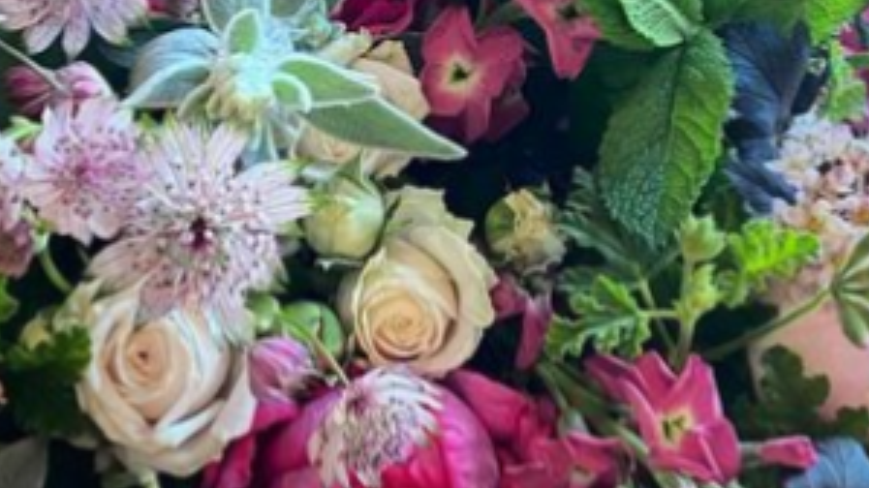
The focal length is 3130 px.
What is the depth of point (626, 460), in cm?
75.5
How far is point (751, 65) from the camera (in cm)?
79.0
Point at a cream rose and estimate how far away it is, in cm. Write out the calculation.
Pixel: (419, 291)
Edge pixels: (408, 367), (431, 193)
Size in pixels = √((431 − 408)² + (367 − 193)²) = 176 px
Real size ≈ 4.3 cm
Depth = focal length × real size ÷ size in pixels = 3130 × 4.3 ÷ 176 = 76.5 cm
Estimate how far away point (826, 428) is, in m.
0.778
